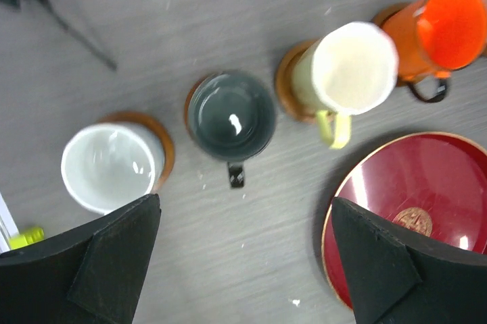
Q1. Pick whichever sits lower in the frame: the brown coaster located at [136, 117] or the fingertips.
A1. The fingertips

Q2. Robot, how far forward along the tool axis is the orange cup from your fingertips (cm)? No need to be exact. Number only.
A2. 26

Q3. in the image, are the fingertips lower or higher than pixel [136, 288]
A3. Higher

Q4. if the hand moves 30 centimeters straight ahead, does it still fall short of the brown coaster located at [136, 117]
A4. Nope

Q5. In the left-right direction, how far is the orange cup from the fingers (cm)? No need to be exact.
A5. right 22

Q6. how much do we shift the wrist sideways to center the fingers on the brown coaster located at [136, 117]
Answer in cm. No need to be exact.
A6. left 14

